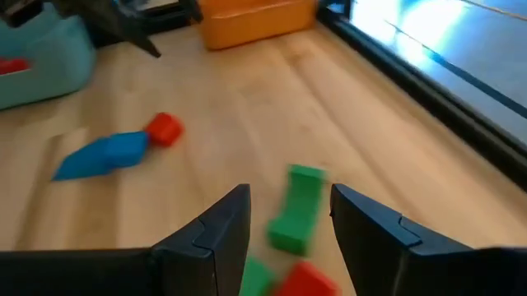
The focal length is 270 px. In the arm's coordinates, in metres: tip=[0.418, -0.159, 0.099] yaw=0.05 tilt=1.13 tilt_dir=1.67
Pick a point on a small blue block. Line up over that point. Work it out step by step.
Small blue block: pixel (127, 146)
Going straight down, the gripper lands at: (297, 270)
Gap right in the picture ≈ -0.156 m
Gap up in the picture ≈ 0.119 m
Picture right, in the arm's axes = (cos(yaw), sin(yaw)) = (cos(0.05), sin(0.05)) = (0.999, 0.050)
Picture up, in the arm's axes = (-sin(yaw), cos(yaw)) = (-0.050, 0.999)
Move = gap right × picture right + gap up × picture up = -0.156 × (0.999, 0.050) + 0.119 × (-0.050, 0.999) = (-0.162, 0.111) m
New position = tip + move = (0.418, -0.159) + (-0.162, 0.111) = (0.256, -0.048) m
Length of the move = √((-0.162)² + 0.111²) = 0.196 m
Lined up before moving (within 0.02 m)? 0.196 ≥ 0.02, so no
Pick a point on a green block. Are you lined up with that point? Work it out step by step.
Green block: pixel (290, 230)
Going straight down, the gripper lands at: (297, 270)
Gap right in the picture ≈ -0.003 m
Gap up in the picture ≈ 0.023 m
Picture right, in the arm's axes = (cos(yaw), sin(yaw)) = (cos(0.05), sin(0.05)) = (0.999, 0.050)
Picture up, in the arm's axes = (-sin(yaw), cos(yaw)) = (-0.050, 0.999)
Move = gap right × picture right + gap up × picture up = -0.003 × (0.999, 0.050) + 0.023 × (-0.050, 0.999) = (-0.004, 0.023) m
New position = tip + move = (0.418, -0.159) + (-0.004, 0.023) = (0.414, -0.136) m
Length of the move = √((-0.004)² + 0.023²) = 0.023 m
Lined up (within 0.02 m)? 0.023 ≥ 0.02, so no
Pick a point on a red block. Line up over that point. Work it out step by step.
Red block: pixel (165, 128)
Going straight down, the gripper lands at: (297, 270)
Gap right in the picture ≈ -0.126 m
Gap up in the picture ≈ 0.145 m
Picture right, in the arm's axes = (cos(yaw), sin(yaw)) = (cos(0.05), sin(0.05)) = (0.999, 0.050)
Picture up, in the arm's axes = (-sin(yaw), cos(yaw)) = (-0.050, 0.999)
Move = gap right × picture right + gap up × picture up = -0.126 × (0.999, 0.050) + 0.145 × (-0.050, 0.999) = (-0.133, 0.139) m
New position = tip + move = (0.418, -0.159) + (-0.133, 0.139) = (0.285, -0.020) m
Length of the move = √((-0.133)² + 0.139²) = 0.192 m
Lined up before moving (within 0.02 m)? 0.192 ≥ 0.02, so no
